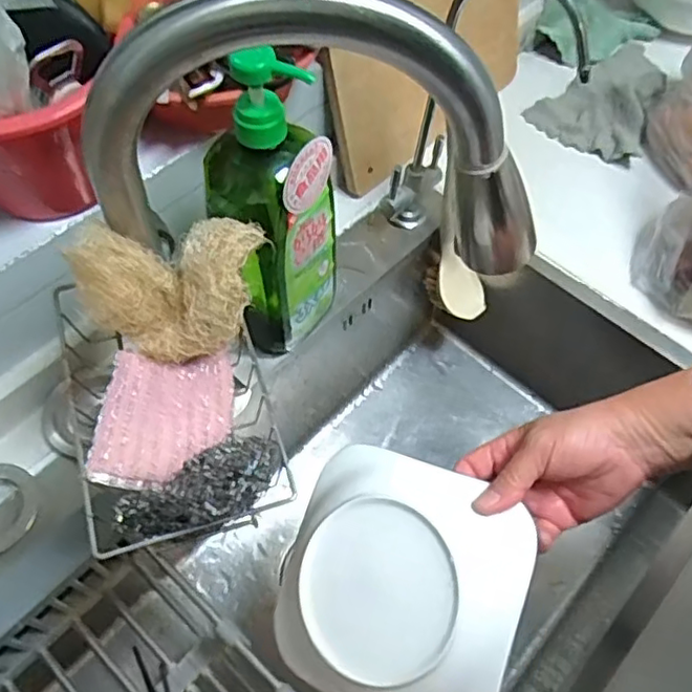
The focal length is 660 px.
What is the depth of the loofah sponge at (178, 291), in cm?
39.7
